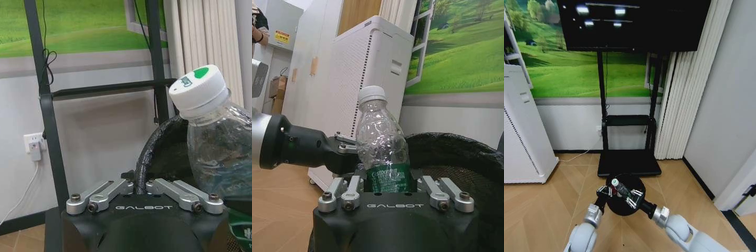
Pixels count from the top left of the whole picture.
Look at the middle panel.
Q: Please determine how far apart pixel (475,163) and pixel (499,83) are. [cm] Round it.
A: Around 80 cm
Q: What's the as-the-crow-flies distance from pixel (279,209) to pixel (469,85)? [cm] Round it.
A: Around 115 cm
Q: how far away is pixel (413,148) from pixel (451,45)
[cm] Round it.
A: Around 105 cm
